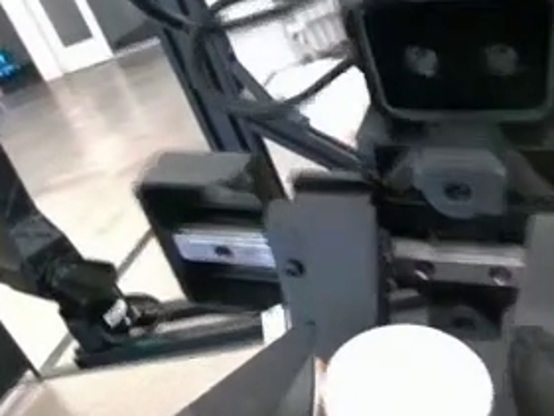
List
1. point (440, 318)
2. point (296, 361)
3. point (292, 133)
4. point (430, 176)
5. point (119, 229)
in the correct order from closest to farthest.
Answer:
point (296, 361) → point (430, 176) → point (440, 318) → point (292, 133) → point (119, 229)

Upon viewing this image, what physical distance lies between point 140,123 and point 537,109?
485.9cm

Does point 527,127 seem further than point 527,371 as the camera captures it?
Yes

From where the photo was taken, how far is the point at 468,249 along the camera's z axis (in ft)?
0.555

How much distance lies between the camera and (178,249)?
0.663 ft

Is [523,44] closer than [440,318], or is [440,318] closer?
[523,44]

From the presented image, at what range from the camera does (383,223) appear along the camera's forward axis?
17.7cm

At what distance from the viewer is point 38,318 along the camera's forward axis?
9.440 ft

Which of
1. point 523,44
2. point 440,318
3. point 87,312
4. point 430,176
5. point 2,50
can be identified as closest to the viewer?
point 523,44

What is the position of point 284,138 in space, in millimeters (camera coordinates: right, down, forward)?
(8, -55, 524)

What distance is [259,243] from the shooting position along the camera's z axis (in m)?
0.191

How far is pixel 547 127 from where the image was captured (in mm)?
158

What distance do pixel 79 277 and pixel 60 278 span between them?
20mm

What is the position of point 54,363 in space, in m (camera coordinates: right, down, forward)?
(-0.848, 0.603, 2.531)

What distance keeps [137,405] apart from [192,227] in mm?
2030

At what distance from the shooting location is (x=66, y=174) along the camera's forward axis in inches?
175.94

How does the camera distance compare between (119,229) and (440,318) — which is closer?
(440,318)

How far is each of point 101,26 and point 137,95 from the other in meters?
0.711

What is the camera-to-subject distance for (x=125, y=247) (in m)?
3.106

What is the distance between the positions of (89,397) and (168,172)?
7.307 ft

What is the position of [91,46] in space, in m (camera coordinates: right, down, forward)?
(-1.522, -1.339, 5.599)

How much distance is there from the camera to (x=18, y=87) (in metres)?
5.884

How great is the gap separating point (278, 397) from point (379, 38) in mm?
96
